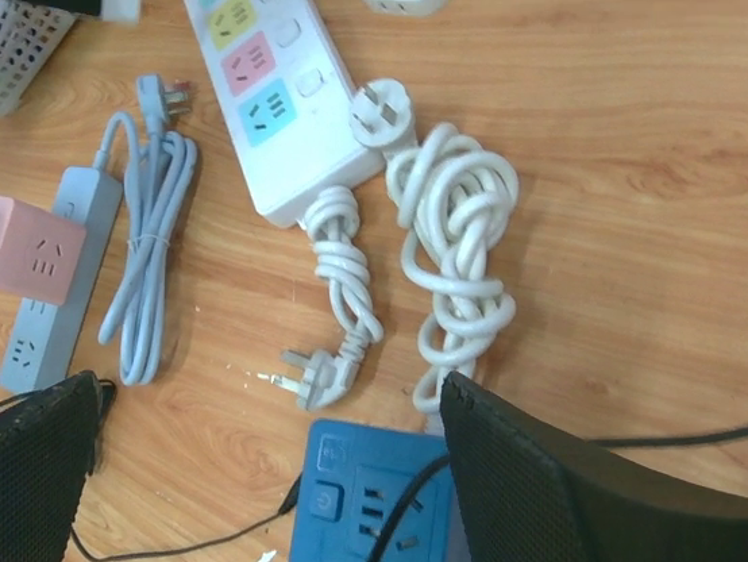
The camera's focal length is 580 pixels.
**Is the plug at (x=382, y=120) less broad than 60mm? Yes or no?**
Yes.

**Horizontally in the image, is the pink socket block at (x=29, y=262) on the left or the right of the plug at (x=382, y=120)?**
left

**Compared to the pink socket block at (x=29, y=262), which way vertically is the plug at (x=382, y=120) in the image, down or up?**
up

